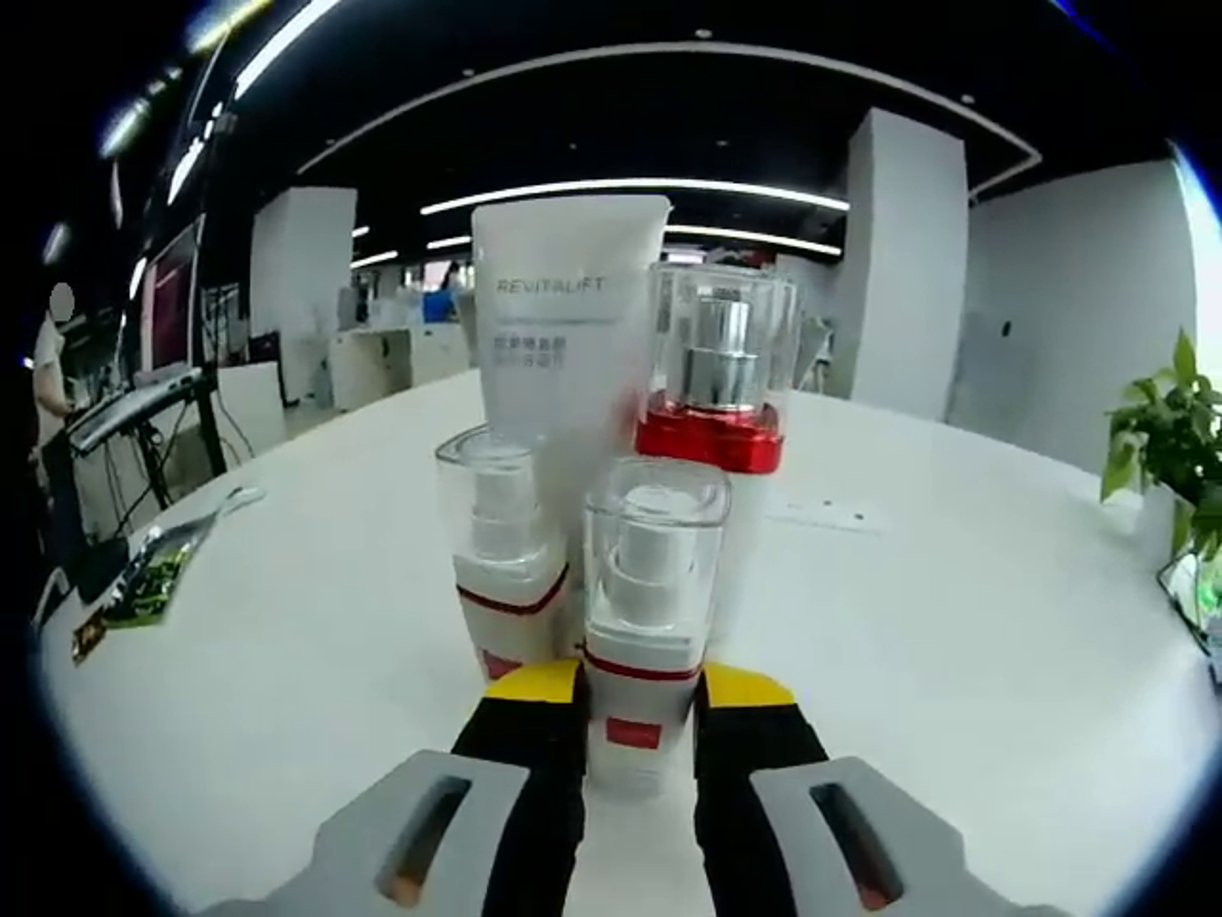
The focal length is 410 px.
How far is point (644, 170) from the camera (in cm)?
349.6
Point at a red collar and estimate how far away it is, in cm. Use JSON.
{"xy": [716, 411], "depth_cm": 9.9}
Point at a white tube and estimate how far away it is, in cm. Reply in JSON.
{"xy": [566, 363], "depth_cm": 10.5}
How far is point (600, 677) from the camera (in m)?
0.089
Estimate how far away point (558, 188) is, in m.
3.877
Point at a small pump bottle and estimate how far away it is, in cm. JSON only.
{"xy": [650, 623], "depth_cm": 8.3}
